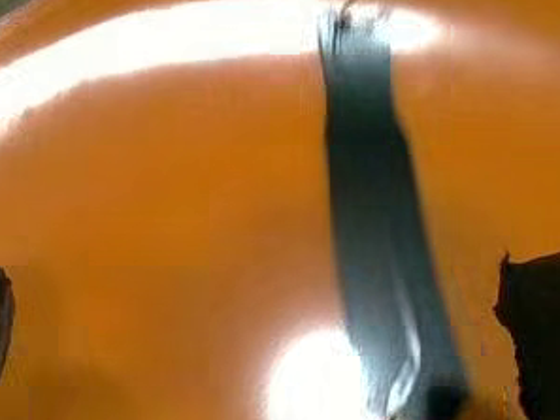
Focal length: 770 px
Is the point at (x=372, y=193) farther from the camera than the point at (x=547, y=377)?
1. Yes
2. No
1. Yes
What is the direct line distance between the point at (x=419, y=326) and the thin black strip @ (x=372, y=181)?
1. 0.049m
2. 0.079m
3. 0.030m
3. 0.030m
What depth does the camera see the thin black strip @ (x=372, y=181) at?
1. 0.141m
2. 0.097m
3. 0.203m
1. 0.141m
